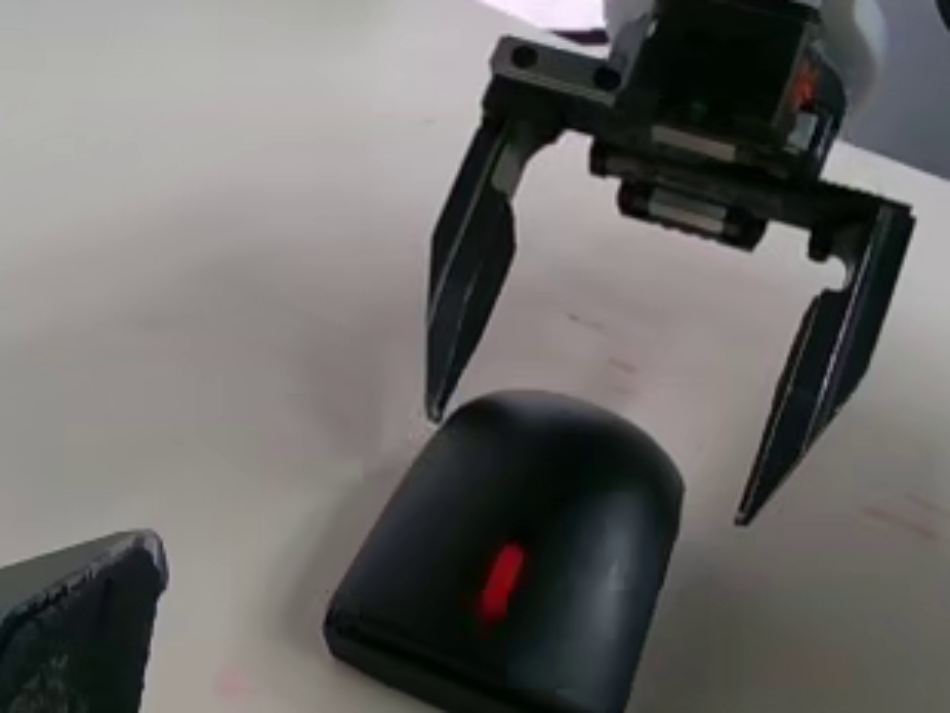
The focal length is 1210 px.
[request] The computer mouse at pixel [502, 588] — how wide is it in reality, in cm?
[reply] 5.8cm
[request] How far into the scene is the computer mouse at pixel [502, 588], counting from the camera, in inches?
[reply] 8.9in
